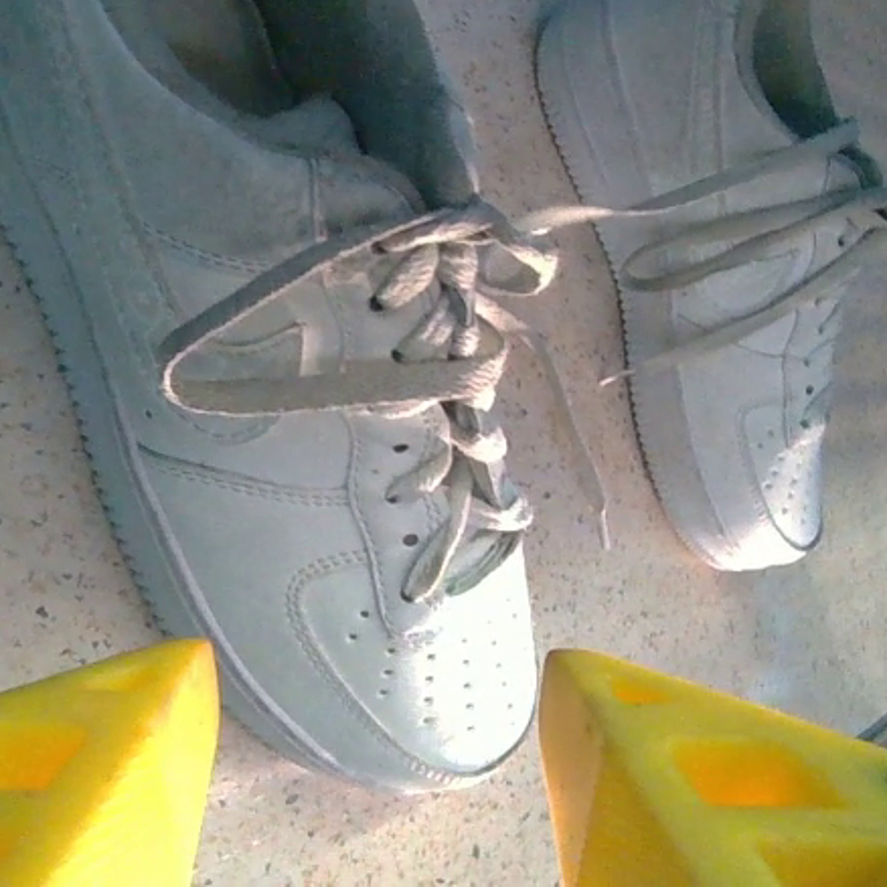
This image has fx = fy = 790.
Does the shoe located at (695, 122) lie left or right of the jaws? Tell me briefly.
It's right for the shoe located at (695, 122).
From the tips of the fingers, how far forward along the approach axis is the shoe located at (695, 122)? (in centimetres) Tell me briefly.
25.1 centimeters in the pointing direction.
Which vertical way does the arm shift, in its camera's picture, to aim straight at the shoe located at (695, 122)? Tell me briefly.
Up, as the camera sees it.
